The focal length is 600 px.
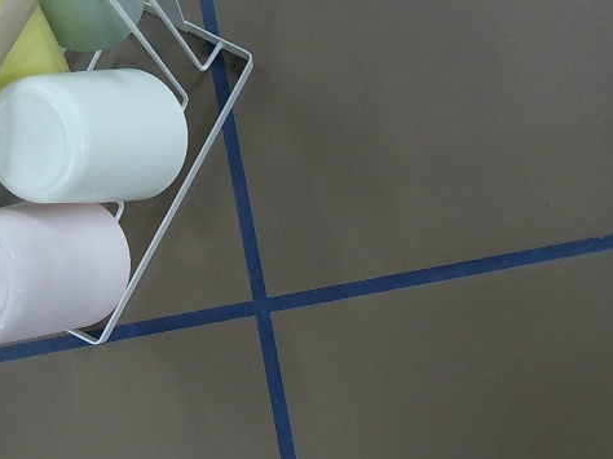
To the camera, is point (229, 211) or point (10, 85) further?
point (229, 211)

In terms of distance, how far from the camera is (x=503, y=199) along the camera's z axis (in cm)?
42.2

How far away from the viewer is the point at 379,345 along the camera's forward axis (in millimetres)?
409

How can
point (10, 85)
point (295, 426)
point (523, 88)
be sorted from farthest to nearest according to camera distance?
point (523, 88) > point (295, 426) > point (10, 85)

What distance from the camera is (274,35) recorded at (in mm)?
434

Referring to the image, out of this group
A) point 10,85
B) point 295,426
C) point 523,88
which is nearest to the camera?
point 10,85

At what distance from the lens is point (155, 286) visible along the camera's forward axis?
411 mm

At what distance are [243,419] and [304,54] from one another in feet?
0.846

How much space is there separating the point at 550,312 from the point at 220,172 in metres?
0.242

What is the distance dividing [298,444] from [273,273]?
4.48 inches

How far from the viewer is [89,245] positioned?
295mm

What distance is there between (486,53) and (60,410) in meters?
0.387

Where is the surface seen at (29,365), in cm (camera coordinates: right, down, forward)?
(-19.0, 9.3, 40.3)

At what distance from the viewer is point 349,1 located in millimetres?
438

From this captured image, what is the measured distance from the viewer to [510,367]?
0.409 m

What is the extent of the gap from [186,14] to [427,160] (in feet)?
0.670

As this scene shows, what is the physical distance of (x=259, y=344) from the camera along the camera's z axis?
40.8cm

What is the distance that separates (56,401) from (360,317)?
214 mm

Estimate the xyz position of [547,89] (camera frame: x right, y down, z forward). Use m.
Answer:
(0.168, -0.098, 0.432)

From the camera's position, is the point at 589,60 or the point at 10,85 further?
the point at 589,60

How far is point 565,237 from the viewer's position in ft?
1.378

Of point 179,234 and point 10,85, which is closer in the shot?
point 10,85

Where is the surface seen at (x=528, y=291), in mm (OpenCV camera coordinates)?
(148, 42, 415)
